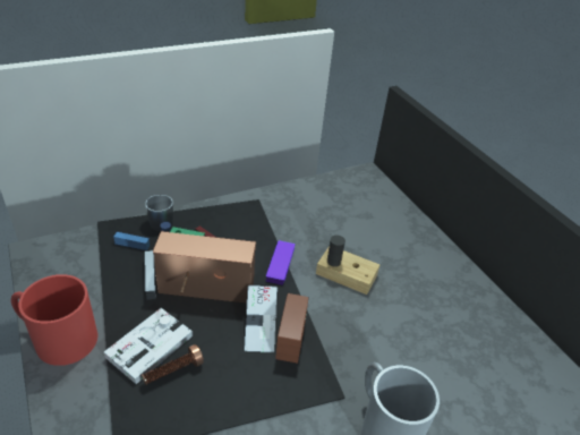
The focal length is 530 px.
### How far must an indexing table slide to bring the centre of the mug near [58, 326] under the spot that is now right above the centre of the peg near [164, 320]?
14.7 centimeters

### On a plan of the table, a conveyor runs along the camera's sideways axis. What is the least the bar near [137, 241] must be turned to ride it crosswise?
81 degrees

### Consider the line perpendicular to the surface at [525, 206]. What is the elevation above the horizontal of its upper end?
0 degrees

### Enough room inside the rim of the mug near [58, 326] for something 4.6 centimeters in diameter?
yes

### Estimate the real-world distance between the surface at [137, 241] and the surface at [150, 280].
10.4 centimeters

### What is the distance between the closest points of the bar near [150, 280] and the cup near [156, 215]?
7.3 centimeters

